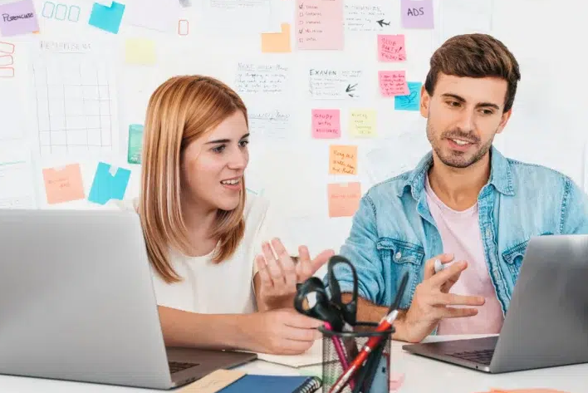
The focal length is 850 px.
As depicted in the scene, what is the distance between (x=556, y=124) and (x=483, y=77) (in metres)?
0.88

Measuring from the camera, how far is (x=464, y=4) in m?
2.82

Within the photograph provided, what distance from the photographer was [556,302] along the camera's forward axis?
47.7 inches

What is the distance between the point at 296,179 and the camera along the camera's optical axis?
2741mm

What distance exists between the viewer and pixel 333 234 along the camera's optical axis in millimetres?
2768

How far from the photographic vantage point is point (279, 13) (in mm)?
2716

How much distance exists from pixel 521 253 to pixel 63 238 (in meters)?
1.20

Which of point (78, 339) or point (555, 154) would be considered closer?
point (78, 339)

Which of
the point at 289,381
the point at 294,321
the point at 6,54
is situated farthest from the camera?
the point at 6,54

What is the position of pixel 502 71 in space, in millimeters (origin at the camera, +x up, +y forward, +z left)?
(324, 2169, -538)

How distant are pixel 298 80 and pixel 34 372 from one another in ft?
5.39

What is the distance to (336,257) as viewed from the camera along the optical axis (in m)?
1.04

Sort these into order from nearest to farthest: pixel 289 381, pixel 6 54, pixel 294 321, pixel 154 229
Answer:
1. pixel 289 381
2. pixel 294 321
3. pixel 154 229
4. pixel 6 54

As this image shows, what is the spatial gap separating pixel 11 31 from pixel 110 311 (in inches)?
65.5

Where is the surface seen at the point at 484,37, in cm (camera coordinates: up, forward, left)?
(44, 235, -53)

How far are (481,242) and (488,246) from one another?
0.02 meters

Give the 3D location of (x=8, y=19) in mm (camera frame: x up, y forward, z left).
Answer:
(528, 2548, 850)

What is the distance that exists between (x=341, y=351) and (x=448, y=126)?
118 centimetres

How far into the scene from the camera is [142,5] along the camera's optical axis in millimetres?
2628

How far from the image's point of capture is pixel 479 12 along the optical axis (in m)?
2.84

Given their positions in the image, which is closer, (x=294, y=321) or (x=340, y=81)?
(x=294, y=321)

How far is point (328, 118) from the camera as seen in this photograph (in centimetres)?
275

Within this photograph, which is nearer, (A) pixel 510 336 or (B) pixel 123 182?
(A) pixel 510 336
